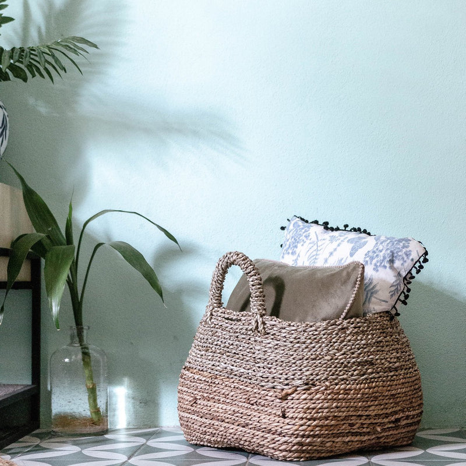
Comparing how far the woven basket at [297, 380] and the clear glass bottle vase are from the camera, the nearer is the woven basket.
Comparing how far point [212, 381] and the plant leaf at [129, 211] are from the camera, the nearer is point [212, 381].
Comparing how far point [252, 321] and point [97, 25] are from the camera, the nearer is point [252, 321].
Comparing how far point [207, 31] and the floral patterned pillow at [363, 249] are from the camera, the nearer is the floral patterned pillow at [363, 249].
From the lens, the beige cushion is about 1.60 metres away.
The distance of the beige cushion at [305, 292] from the floral patterned pillow at [363, 249] is about 0.16 metres.
Measured point to point, the woven basket at [297, 380] and the plant leaf at [129, 211] are 0.57 metres apart.
